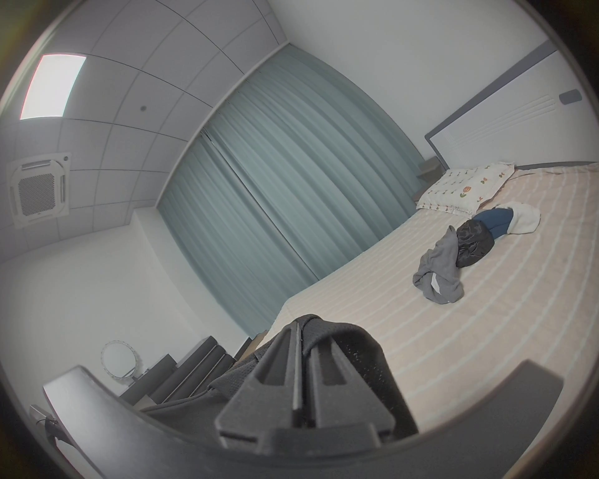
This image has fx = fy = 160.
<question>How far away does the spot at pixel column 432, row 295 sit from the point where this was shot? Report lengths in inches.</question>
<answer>Along the camera's viewing axis, the spot at pixel column 432, row 295 is 16.3 inches out.</answer>
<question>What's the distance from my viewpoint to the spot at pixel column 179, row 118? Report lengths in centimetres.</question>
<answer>In this image, the depth of the spot at pixel column 179, row 118 is roughly 139.4 centimetres.</answer>
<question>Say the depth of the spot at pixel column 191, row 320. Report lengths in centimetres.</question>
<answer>From the viewpoint of this photo, the spot at pixel column 191, row 320 is 194.2 centimetres away.</answer>
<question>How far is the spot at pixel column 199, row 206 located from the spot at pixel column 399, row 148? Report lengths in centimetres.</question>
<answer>The actual distance between the spot at pixel column 199, row 206 and the spot at pixel column 399, row 148 is close to 250.9 centimetres.</answer>
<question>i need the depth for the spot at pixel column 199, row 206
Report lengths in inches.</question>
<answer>Seen from the camera, the spot at pixel column 199, row 206 lies at a depth of 78.8 inches.</answer>
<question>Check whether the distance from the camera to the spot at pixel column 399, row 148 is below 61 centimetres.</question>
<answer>No</answer>
